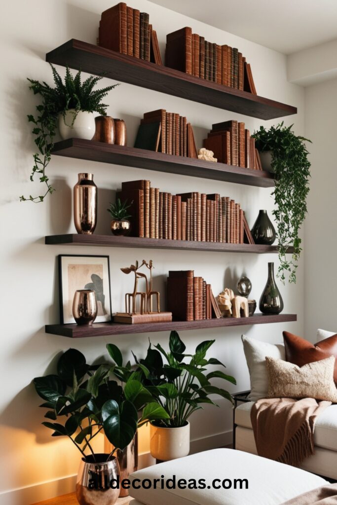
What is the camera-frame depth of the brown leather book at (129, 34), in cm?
306.6
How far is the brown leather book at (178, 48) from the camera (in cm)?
339.5
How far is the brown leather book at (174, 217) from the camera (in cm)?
328.3
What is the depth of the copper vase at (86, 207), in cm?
296.1
